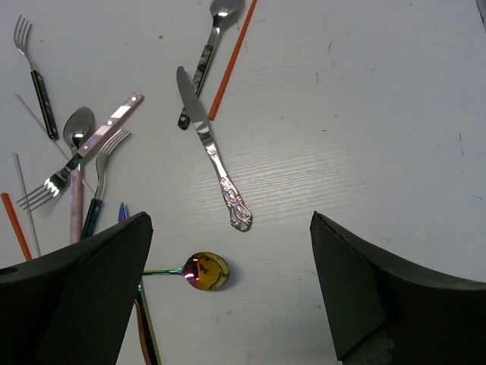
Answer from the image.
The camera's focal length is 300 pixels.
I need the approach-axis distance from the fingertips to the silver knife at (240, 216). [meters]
0.113 meters
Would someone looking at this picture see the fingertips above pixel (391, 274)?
yes
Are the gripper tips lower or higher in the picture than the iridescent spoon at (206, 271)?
higher
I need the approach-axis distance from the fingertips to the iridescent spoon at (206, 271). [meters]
0.049 meters
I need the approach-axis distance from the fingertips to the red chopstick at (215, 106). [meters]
0.237 meters
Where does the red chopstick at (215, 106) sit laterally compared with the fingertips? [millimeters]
left by 31 millimeters
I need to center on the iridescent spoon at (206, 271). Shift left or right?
left
